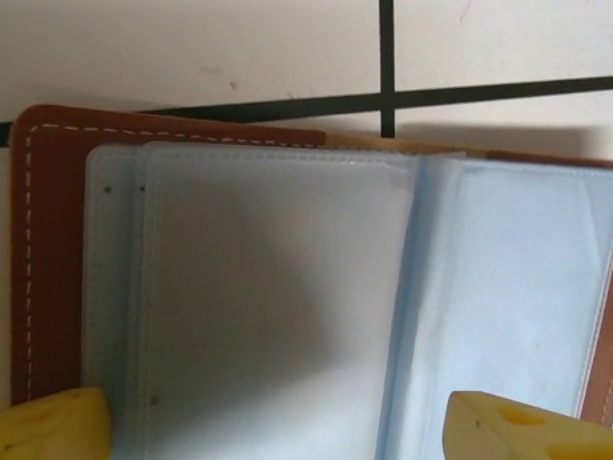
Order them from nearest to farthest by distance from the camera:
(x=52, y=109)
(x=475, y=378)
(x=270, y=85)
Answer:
(x=52, y=109) < (x=270, y=85) < (x=475, y=378)

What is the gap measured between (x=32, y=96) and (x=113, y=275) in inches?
1.26

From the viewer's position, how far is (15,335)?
0.085 metres

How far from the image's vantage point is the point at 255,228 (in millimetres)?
93

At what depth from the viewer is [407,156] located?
10.6 cm

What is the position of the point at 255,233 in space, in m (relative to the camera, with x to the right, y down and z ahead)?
(-0.009, 0.001, 0.093)

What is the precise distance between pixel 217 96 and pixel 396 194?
0.040 meters

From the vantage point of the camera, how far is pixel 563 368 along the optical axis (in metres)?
0.147

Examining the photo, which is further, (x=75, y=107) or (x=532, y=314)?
(x=532, y=314)

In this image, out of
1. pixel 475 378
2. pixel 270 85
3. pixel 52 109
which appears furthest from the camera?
pixel 475 378

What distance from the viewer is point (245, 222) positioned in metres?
0.092

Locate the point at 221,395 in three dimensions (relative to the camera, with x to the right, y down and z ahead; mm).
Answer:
(-16, 31, 97)

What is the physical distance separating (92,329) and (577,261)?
4.65 inches

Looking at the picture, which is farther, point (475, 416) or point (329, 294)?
point (329, 294)

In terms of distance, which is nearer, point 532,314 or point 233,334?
point 233,334

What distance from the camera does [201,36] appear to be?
0.094 meters

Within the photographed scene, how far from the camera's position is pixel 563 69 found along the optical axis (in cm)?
14.6

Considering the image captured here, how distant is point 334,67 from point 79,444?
8.4 centimetres

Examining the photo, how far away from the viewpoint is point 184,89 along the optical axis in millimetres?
94

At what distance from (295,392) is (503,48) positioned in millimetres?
97

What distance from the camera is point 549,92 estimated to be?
145 millimetres

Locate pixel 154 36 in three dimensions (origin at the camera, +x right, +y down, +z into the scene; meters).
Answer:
(-0.027, -0.034, 0.090)

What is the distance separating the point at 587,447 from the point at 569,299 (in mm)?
76
